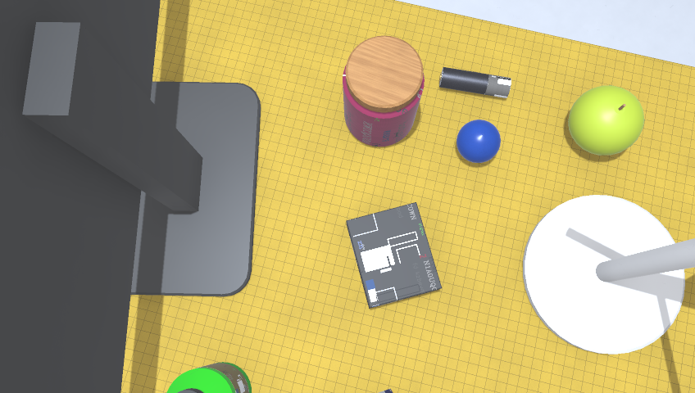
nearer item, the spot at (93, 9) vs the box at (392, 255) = spot at (93, 9)
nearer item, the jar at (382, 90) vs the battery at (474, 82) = jar
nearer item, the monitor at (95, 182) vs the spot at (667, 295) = monitor at (95, 182)
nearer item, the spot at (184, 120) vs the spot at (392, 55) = spot at (392, 55)
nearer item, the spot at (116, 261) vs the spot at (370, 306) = spot at (116, 261)
